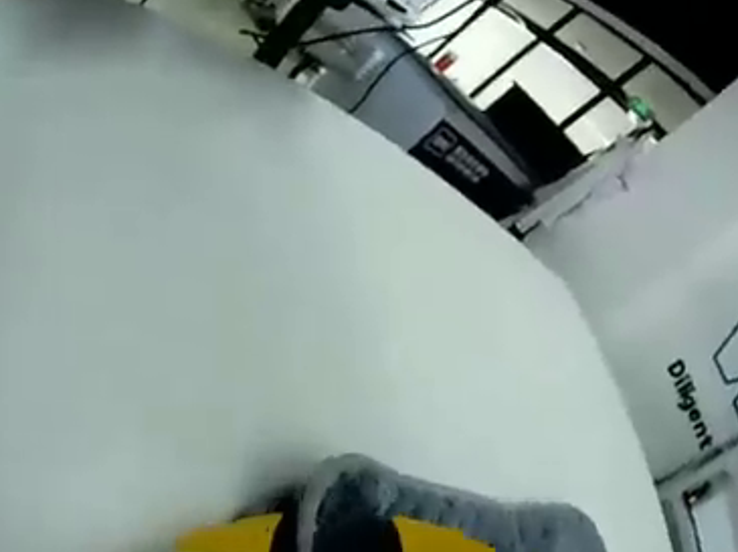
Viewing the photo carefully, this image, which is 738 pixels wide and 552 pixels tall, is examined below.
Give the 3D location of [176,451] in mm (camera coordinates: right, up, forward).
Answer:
(-58, -53, 113)

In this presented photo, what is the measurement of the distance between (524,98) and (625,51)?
1.121 m

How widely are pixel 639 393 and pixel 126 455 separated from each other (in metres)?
2.603

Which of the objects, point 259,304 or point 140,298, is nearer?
point 140,298

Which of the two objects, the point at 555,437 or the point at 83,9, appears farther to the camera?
the point at 555,437

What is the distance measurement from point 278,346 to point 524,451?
8.40 inches

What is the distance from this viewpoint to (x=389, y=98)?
83.60 inches

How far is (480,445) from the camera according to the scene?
24.1cm

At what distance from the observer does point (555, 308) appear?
646 millimetres

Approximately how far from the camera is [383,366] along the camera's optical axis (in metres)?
0.217

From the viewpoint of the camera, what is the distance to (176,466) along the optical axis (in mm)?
110

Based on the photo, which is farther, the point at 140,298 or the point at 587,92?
the point at 587,92

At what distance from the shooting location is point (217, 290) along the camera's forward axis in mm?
166

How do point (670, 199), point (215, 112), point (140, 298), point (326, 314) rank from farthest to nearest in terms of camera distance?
point (670, 199)
point (215, 112)
point (326, 314)
point (140, 298)

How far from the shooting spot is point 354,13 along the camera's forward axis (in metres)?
2.072

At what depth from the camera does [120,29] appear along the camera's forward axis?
0.777 feet

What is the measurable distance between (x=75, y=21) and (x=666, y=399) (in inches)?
105.80

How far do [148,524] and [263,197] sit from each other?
0.591 ft

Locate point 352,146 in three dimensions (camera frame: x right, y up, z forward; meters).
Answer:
(-0.013, 0.123, 0.392)

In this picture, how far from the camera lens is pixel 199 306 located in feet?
0.506

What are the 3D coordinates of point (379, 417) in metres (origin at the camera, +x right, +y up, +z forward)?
(0.005, -0.065, 0.191)

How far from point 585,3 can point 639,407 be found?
369.1cm

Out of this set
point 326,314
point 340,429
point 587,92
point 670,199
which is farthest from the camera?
point 587,92
